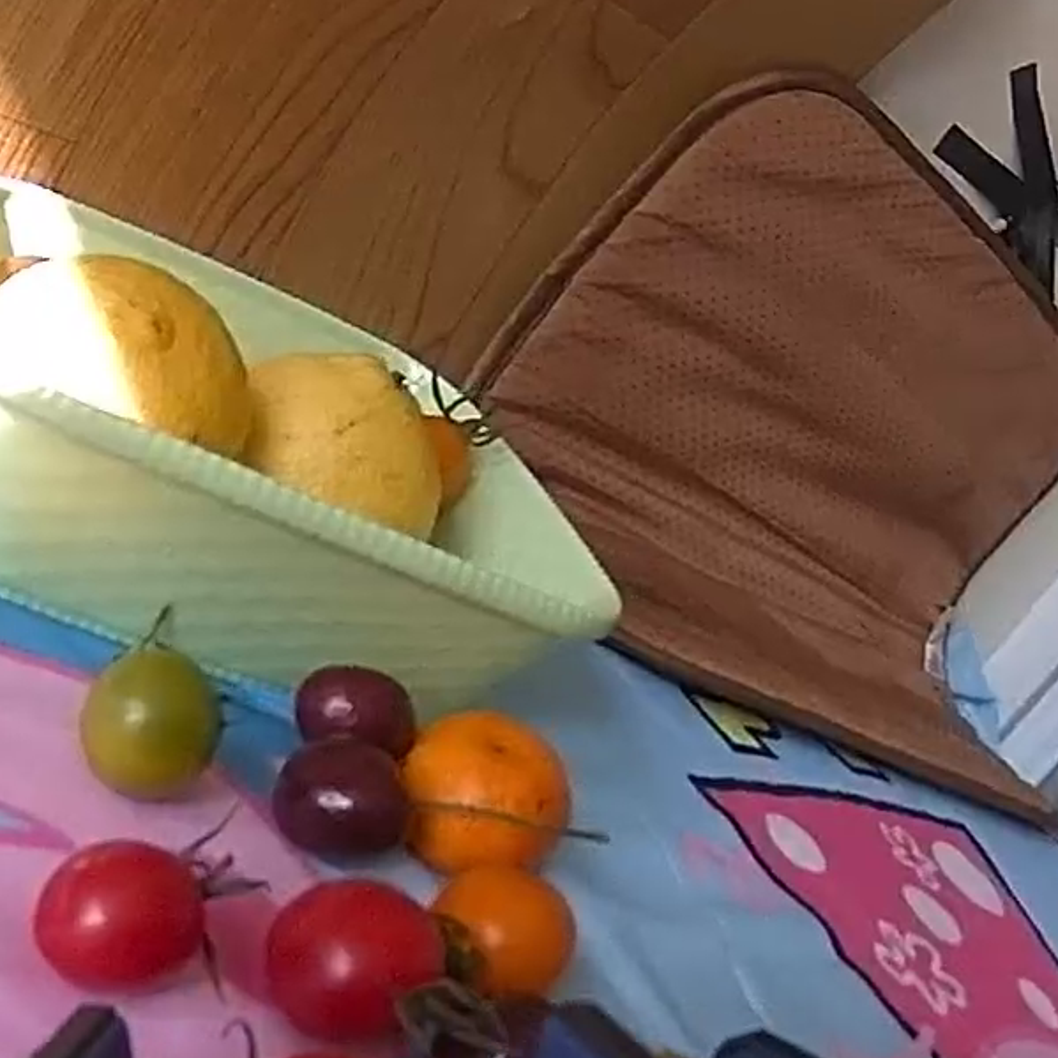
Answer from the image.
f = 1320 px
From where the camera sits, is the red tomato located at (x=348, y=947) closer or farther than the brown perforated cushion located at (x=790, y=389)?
closer
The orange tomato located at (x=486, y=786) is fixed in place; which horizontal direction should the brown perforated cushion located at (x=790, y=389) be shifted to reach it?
left
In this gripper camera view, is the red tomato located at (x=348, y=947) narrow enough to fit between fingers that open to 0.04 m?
yes
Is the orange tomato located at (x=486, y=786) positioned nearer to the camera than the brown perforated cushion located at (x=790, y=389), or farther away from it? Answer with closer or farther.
closer
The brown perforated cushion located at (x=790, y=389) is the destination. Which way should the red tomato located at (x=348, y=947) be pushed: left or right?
right
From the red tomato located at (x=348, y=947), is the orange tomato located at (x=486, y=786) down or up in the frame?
up
